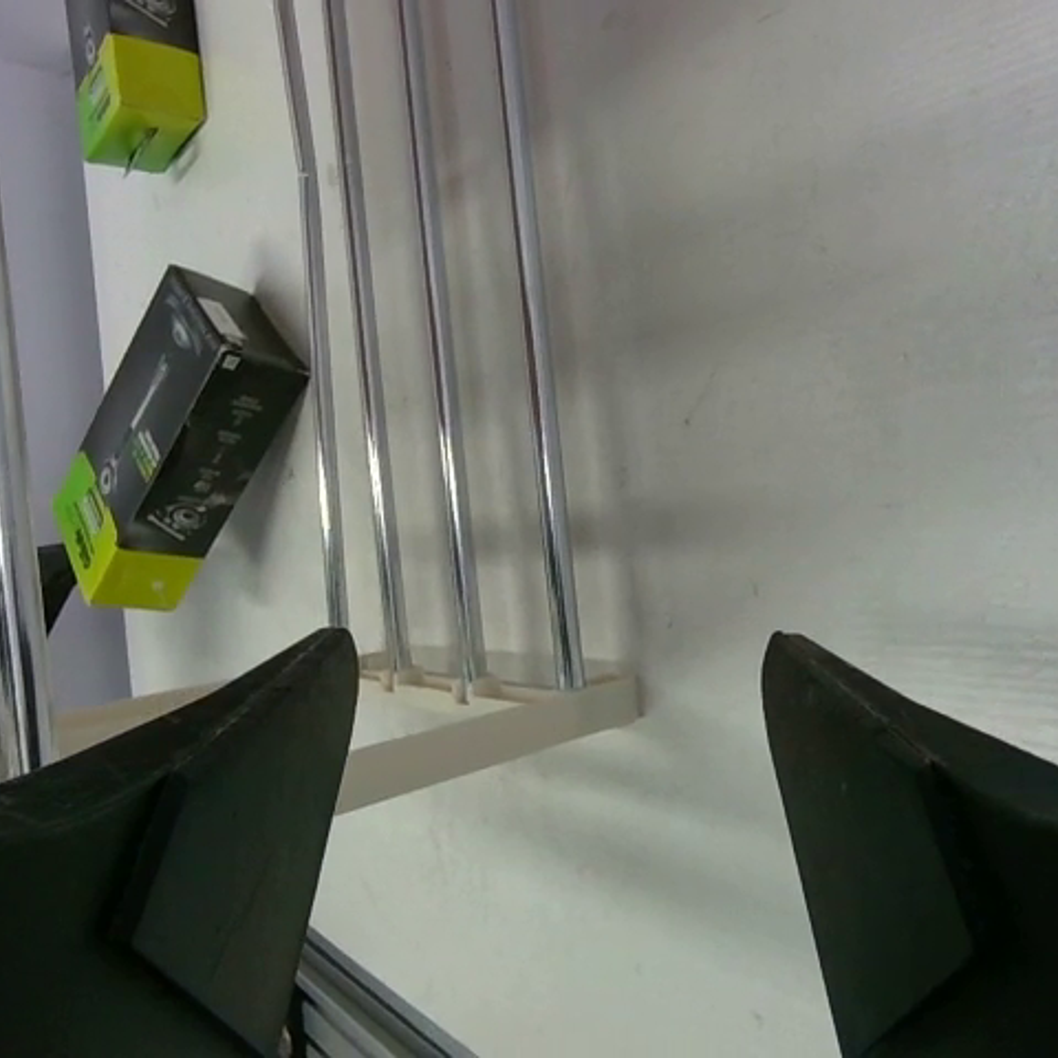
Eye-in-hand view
<question>What is the length of the black-and-lime box at <208, 384> at its widest or tallest, whichever is longer in m? Leave out the unit.</question>
<answer>0.202</answer>
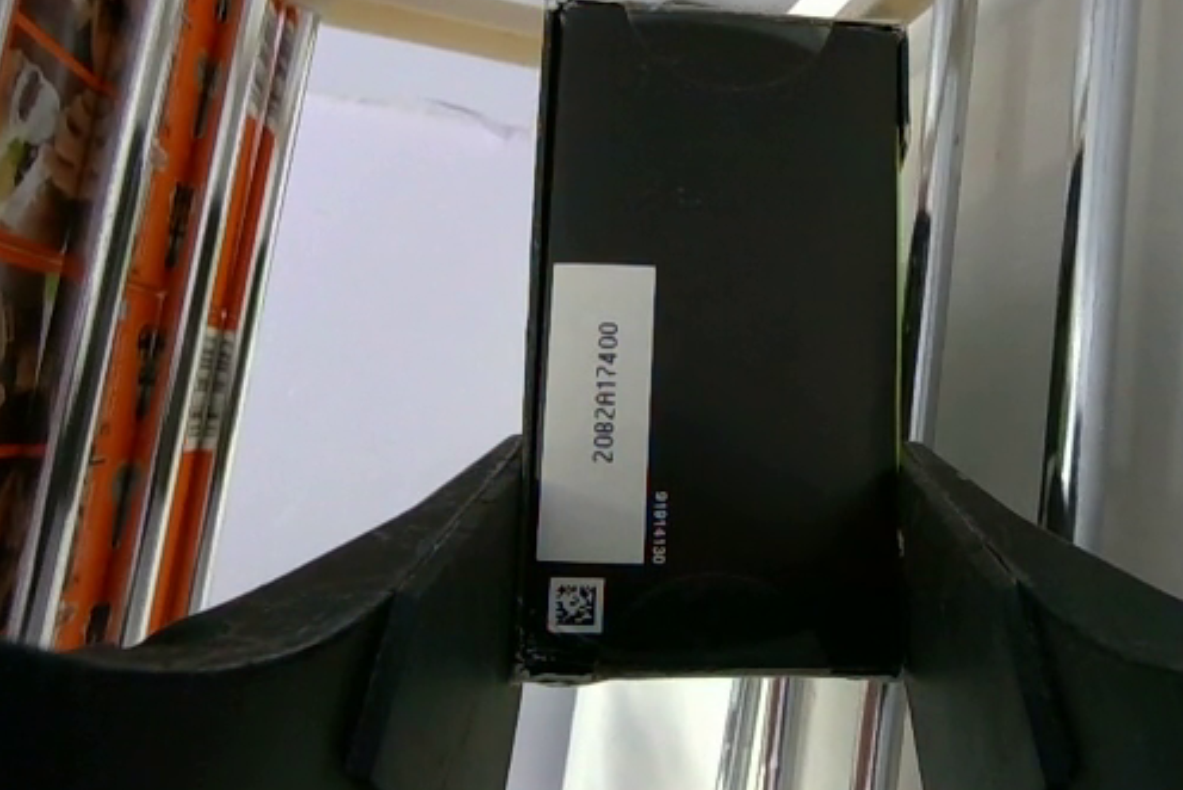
<question>What is the length of the black box at <714, 330> at its widest or tallest, whichever is longer in m? Leave out the unit.</question>
<answer>0.090</answer>
